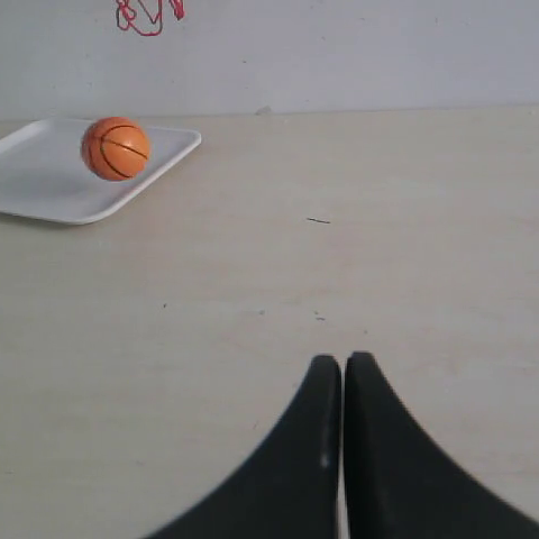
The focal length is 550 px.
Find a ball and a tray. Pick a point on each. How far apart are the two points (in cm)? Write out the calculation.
Ball: at (116, 148), depth ~ 50.6 cm
Tray: at (32, 180), depth ~ 58.8 cm
Difference across the image ~ 12.3 cm
Depth difference = 58.8 - 50.6 = 8.2 cm
Distance = sqrt(difference across the image**2 + depth difference**2) = sqrt(12.3**2 + 8.2**2) = 14.8 cm
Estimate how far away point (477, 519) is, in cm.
6.2
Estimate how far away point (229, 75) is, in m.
0.68
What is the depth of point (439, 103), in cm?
66.1
